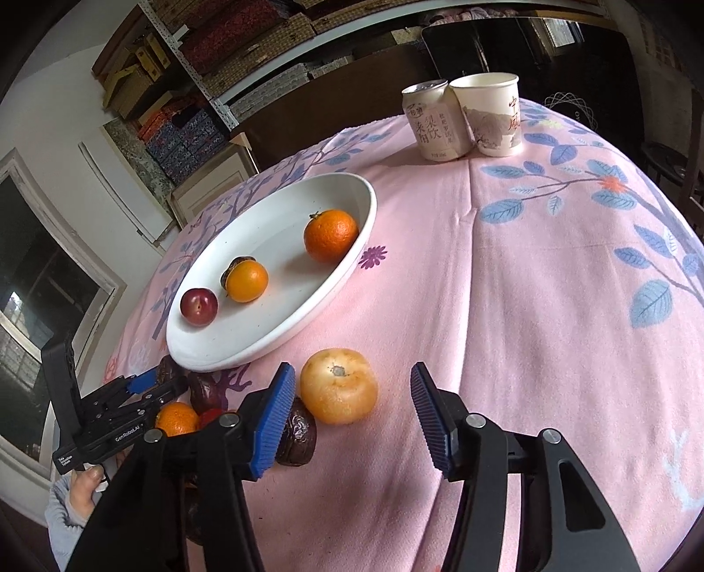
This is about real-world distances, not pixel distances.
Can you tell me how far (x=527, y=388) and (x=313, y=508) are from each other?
13.1 cm

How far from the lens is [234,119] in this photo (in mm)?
984

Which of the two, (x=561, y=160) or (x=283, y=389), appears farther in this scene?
(x=561, y=160)

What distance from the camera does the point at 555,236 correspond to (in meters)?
0.145

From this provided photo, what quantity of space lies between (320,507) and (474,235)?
206mm

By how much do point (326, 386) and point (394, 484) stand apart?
0.062 meters

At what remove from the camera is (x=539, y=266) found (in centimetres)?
14.1

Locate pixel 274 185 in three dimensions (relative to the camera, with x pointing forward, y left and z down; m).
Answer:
(0.450, 0.145, -0.209)

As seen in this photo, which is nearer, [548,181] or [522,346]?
[522,346]

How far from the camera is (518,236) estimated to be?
16.2 centimetres

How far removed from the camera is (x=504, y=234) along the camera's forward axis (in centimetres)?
16.9

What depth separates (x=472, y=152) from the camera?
0.256 metres

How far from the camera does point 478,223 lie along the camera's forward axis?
0.187 meters

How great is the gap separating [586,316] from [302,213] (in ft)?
1.012

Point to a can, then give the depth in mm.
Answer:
[434,120], 230 mm

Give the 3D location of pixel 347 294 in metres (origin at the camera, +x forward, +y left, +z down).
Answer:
(0.208, 0.005, -0.005)

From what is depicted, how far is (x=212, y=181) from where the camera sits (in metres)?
1.138

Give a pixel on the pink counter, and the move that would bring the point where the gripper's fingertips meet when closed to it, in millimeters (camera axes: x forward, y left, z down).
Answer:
(549, 308), offset (-5, -109, -32)

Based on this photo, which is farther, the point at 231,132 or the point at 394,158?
the point at 231,132

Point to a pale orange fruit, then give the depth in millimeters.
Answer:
(339, 386), 128 millimeters
